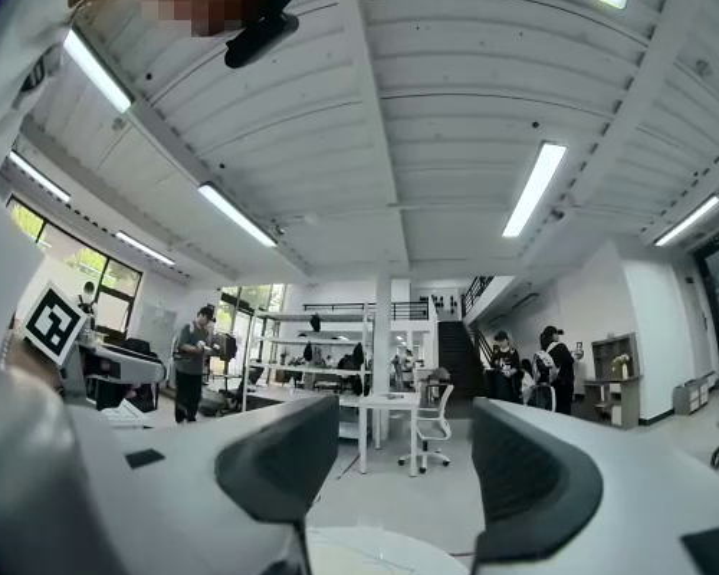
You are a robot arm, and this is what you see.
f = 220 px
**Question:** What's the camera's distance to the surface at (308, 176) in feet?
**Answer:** Roughly 7.2 feet.

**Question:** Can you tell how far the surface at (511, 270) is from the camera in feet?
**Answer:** Roughly 10.4 feet.

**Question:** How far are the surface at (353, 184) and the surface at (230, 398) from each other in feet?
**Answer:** Roughly 13.0 feet.

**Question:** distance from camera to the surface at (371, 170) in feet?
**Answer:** Roughly 6.7 feet.

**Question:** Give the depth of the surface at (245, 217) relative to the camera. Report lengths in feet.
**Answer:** Roughly 7.5 feet.

